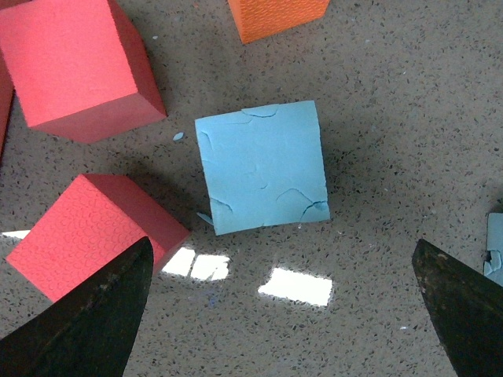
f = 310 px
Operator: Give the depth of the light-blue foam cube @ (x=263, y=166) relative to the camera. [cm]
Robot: 15.5 cm
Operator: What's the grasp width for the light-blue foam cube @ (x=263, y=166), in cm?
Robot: 5.9 cm
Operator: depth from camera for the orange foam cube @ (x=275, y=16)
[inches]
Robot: 7.6 in
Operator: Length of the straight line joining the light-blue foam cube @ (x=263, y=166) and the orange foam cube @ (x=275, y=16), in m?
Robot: 0.104 m
